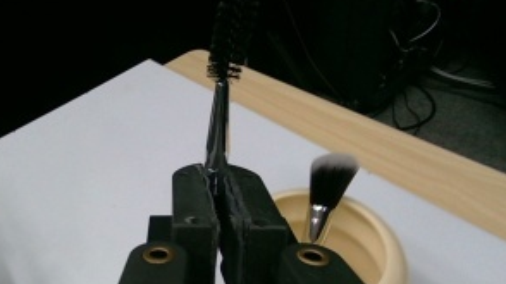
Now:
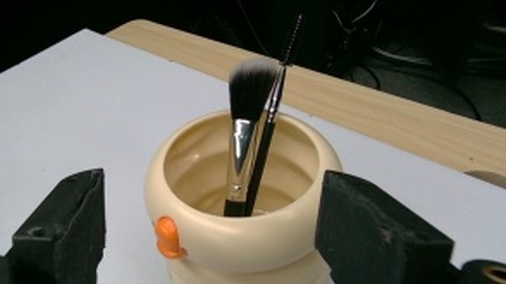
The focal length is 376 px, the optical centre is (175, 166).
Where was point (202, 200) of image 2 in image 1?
hidden
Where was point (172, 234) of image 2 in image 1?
out of view
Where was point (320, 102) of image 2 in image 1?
[379, 155]
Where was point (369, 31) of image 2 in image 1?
[427, 51]
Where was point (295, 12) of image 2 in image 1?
[349, 31]
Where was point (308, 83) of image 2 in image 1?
[367, 133]
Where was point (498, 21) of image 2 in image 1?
out of view
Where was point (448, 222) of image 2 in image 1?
out of view
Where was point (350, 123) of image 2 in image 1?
[408, 180]
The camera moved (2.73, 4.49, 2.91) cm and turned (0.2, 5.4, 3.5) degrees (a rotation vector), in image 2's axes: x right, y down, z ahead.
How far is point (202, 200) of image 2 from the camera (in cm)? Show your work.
Match in image 1: hidden, so can't triangulate
Depth by eye ≈ 24.9 cm
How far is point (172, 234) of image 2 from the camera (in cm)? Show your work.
Match in image 1: out of view, so can't triangulate
Depth by eye ≈ 17.2 cm
